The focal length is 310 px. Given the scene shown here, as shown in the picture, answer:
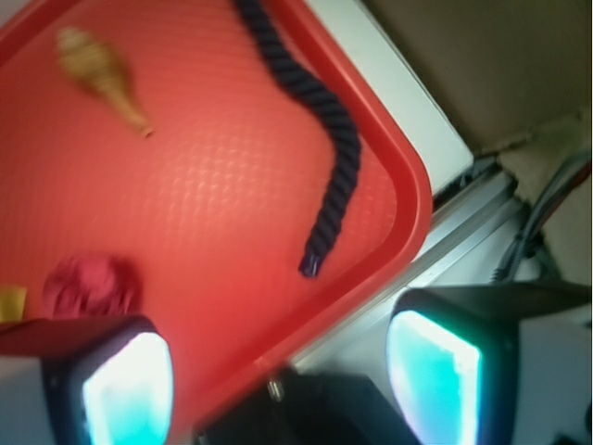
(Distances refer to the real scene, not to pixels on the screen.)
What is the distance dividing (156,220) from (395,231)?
0.527ft

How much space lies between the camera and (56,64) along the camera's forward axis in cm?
19.8

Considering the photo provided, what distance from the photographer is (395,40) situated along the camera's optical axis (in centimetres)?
21.5

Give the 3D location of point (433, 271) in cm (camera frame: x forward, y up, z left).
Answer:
(20.9, -3.1, -10.5)

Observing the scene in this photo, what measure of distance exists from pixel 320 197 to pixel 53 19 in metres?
0.231

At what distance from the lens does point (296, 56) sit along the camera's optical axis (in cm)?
20.5

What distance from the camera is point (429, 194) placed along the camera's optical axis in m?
0.201

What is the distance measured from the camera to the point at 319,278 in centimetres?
20.7

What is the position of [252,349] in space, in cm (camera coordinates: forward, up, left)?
(19.8, -8.0, 1.9)

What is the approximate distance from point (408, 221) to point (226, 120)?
139 millimetres

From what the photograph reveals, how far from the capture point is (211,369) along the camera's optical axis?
7.89 inches

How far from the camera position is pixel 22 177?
196mm

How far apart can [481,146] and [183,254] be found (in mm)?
219

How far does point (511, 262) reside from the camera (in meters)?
0.206

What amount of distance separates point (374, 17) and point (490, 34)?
90mm

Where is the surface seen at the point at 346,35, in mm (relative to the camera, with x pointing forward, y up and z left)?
(214, 138, -47)

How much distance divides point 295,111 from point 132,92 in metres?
0.110

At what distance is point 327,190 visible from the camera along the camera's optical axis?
0.207 metres
